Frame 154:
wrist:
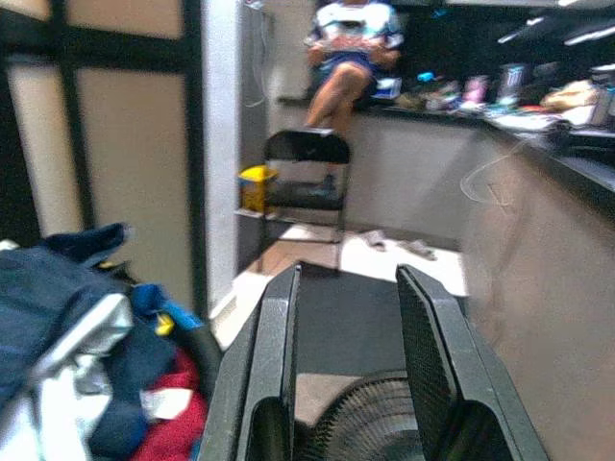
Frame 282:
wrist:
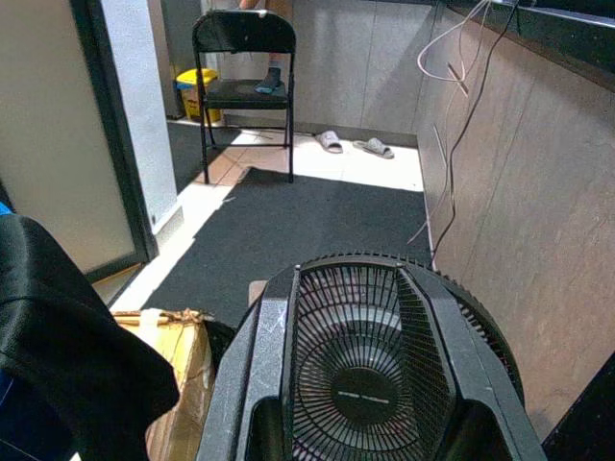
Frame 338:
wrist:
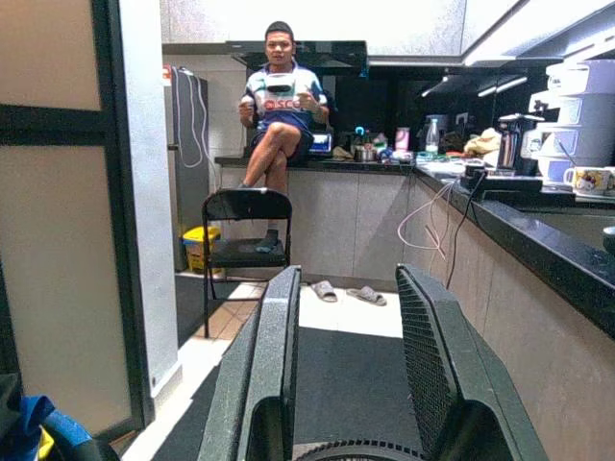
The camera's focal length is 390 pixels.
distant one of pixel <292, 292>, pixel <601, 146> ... pixel <601, 146>
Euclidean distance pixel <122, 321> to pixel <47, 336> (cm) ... 20.2
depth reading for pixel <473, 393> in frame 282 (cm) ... 6.7
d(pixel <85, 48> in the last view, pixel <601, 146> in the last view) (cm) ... 143.8
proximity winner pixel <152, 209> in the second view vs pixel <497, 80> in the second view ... pixel <497, 80> in the second view
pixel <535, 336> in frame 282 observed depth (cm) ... 54.7
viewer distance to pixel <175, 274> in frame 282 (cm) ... 120.5
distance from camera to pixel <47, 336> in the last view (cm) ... 94.6
